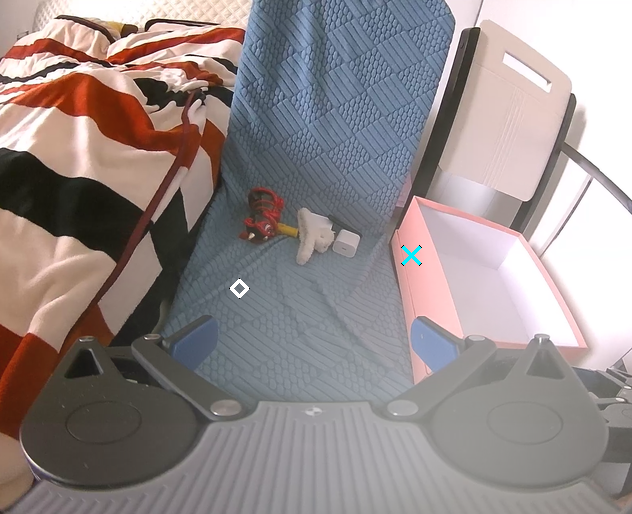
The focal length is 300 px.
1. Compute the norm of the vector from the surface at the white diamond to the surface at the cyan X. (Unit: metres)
0.310m.
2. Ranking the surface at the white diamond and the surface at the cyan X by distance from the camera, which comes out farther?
The surface at the cyan X.
